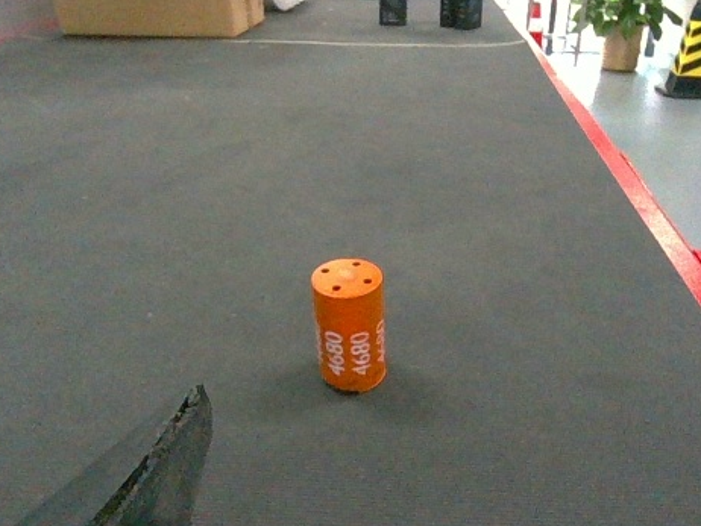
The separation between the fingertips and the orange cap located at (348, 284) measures 10.7 in.
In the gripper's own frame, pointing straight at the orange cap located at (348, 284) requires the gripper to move down.
